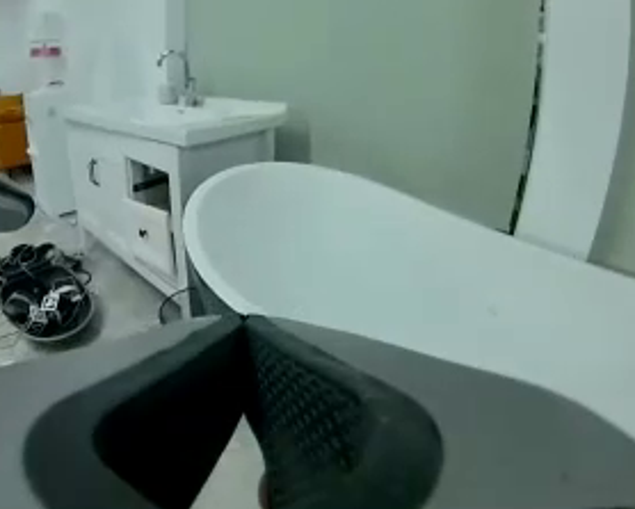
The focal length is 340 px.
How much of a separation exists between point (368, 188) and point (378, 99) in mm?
355

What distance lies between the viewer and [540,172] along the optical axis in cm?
85.2

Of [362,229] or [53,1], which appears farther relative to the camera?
[53,1]

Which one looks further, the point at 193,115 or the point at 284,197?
the point at 193,115

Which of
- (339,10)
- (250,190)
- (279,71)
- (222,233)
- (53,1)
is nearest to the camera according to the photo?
(222,233)

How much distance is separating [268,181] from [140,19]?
1359mm

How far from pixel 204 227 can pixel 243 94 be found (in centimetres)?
98.5

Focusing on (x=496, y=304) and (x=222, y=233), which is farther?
(x=496, y=304)

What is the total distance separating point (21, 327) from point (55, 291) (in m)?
0.201

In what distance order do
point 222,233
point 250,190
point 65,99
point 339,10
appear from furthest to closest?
point 65,99 → point 339,10 → point 250,190 → point 222,233

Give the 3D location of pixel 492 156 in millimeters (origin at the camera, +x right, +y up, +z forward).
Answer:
(565, 281, 1042)

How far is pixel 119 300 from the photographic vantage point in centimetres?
136.2

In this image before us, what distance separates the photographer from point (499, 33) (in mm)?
853

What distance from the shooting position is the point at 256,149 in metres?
1.166

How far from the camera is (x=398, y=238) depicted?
1040 mm

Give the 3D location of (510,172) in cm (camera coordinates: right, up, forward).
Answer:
(61.6, 22.6, 103.5)

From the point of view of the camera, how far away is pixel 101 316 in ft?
4.161

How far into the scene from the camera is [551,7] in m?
0.642

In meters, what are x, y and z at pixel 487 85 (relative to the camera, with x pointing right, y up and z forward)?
(0.544, 0.480, 0.945)

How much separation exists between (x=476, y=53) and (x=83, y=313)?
1649mm

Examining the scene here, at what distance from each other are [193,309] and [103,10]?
77.53 inches

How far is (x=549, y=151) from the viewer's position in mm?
816

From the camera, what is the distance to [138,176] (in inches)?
44.22
